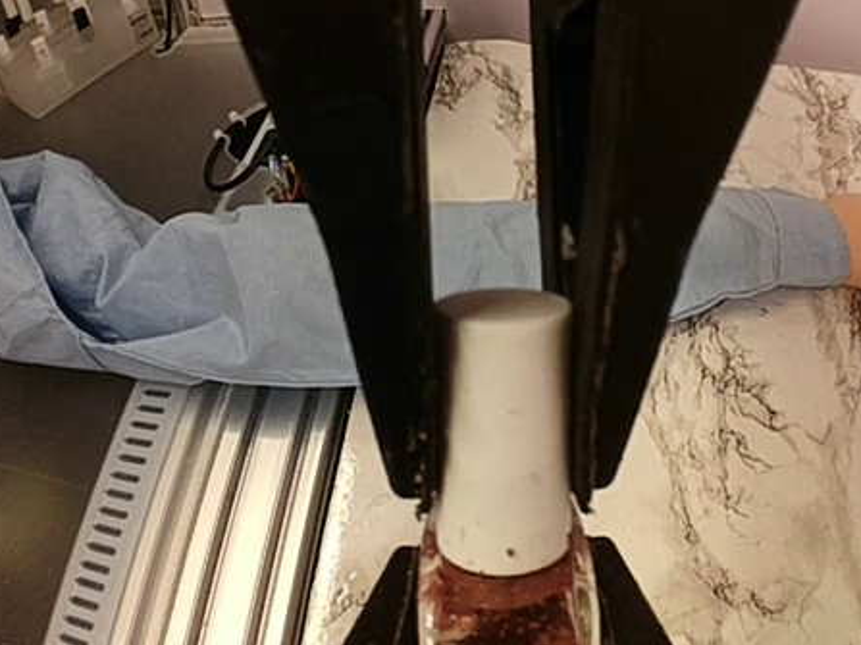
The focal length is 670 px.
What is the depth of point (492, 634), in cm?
6.4
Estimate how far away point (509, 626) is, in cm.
6.5
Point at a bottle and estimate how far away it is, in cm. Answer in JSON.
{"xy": [507, 615], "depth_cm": 6.6}
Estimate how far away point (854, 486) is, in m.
0.30
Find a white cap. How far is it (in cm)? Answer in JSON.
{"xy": [503, 505], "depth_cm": 6.6}
